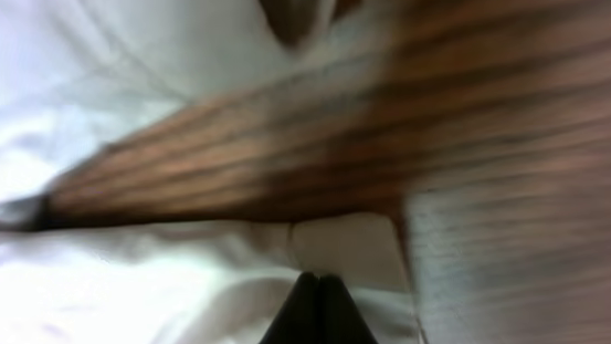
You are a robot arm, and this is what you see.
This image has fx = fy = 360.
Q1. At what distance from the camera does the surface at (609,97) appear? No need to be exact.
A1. 77 mm

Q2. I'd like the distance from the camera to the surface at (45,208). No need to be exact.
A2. 129 mm

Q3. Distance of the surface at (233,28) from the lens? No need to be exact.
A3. 85 mm

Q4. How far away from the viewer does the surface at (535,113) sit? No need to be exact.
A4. 82 mm

